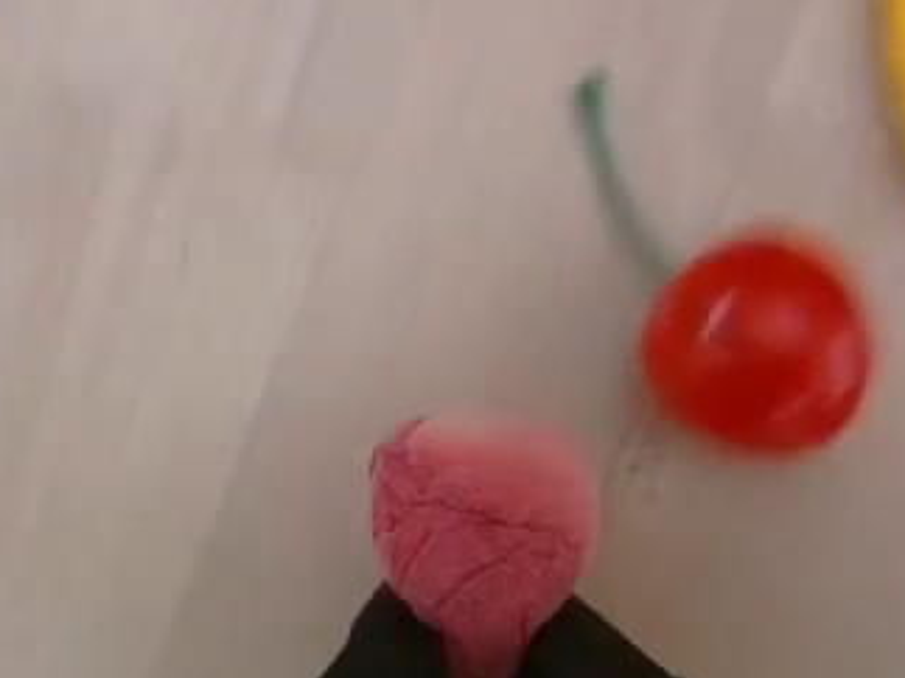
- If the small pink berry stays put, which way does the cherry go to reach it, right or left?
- Left
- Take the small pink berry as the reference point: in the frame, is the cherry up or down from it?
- Up
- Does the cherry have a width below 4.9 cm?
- Yes
